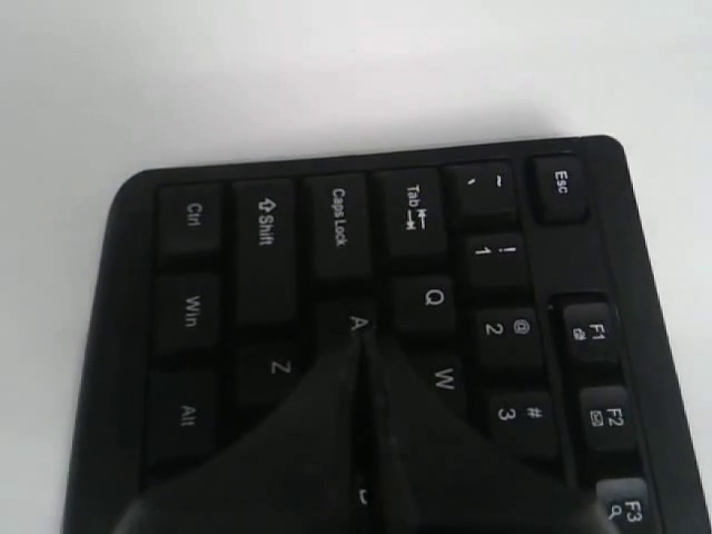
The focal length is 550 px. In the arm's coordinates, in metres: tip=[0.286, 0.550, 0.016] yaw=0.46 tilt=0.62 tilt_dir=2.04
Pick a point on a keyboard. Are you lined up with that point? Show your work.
Keyboard: pixel (497, 256)
Where the gripper would land if lowered vertically: (360, 397)
Offset right in the image ≈ 0.033 m
Offset up in the image ≈ 0.034 m
Image right, in the arm's axes = (cos(yaw), sin(yaw)) = (cos(0.46), sin(0.46)) = (0.896, 0.444)
Image up, in the arm's axes = (-sin(yaw), cos(yaw)) = (-0.444, 0.896)
Move = offset right · image right + offset up · image up = 0.033 · (0.896, 0.444) + 0.034 · (-0.444, 0.896) = (0.014, 0.045) m
Goal = tip + move = (0.286, 0.550) + (0.014, 0.045) = (0.300, 0.595) m
Length of the move = √(0.014² + 0.045²) = 0.047 m
Lined up (within 0.02 m)? 0.047 ≥ 0.02, so no
